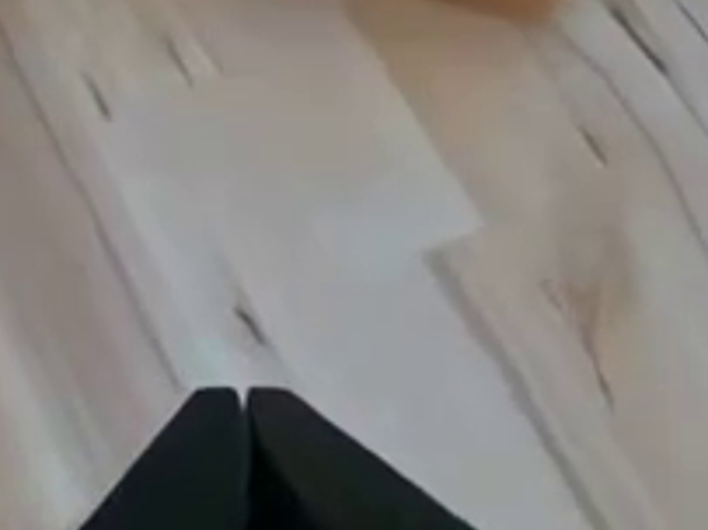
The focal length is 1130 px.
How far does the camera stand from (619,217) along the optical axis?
0.345m

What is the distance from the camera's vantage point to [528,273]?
328 millimetres

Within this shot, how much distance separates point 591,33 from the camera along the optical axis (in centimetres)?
37.4

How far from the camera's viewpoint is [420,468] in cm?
29.4

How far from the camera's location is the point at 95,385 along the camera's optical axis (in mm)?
280

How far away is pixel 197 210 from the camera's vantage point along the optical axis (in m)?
0.310

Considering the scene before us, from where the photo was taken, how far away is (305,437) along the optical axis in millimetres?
95

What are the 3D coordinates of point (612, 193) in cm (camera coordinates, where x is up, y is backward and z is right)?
(2.1, -34.8, 7.2)

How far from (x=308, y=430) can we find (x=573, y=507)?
0.218m

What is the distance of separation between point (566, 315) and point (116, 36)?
150 millimetres

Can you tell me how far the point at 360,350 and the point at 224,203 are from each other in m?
0.055

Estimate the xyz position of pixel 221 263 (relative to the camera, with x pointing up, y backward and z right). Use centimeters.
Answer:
(0.1, -30.5, -3.7)

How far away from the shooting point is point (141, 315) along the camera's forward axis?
292 mm

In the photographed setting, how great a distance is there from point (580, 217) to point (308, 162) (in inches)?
3.11

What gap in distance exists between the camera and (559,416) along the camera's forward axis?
312 mm

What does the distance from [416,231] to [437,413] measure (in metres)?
0.053

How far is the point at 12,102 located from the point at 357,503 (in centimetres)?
25.6

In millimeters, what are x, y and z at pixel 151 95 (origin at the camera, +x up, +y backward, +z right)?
(49, -323, -59)
